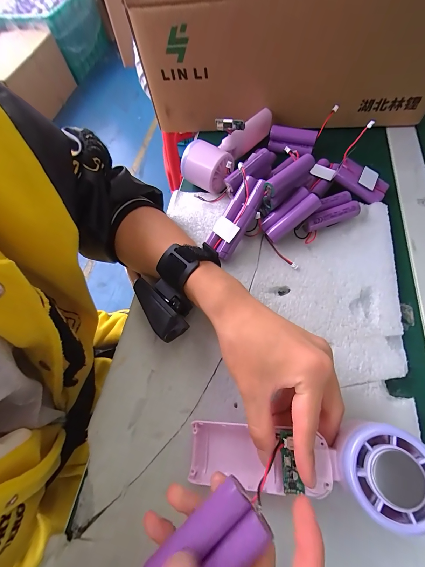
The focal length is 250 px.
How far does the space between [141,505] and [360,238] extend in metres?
0.341

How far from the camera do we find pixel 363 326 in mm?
249

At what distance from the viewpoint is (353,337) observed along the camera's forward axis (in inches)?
9.67

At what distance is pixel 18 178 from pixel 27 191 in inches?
0.41

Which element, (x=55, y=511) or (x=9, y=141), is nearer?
(x=9, y=141)

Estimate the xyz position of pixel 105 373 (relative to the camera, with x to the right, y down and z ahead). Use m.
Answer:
(-0.157, 0.132, 0.367)

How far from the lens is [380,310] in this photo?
255 mm

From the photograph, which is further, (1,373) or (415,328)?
(415,328)

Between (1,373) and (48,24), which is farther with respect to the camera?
(48,24)

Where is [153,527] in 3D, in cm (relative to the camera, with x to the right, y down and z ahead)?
(-3.5, 14.6, 15.0)

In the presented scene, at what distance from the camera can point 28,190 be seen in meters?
0.196

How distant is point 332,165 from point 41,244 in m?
0.357

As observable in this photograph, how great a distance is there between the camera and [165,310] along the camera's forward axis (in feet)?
0.769

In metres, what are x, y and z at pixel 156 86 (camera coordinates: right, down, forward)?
(-0.084, -0.296, 0.377)

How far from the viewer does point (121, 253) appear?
28.7cm

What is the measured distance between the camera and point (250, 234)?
31.2 centimetres

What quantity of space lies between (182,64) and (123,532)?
0.515 meters

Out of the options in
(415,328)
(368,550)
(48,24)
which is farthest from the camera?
(48,24)

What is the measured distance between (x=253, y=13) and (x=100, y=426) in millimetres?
465

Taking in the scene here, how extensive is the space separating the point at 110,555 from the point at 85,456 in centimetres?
16.1

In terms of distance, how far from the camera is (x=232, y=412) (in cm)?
22.8

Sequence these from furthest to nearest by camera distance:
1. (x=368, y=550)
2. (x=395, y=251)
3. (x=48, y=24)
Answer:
(x=48, y=24), (x=395, y=251), (x=368, y=550)

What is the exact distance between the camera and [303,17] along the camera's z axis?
0.854 feet
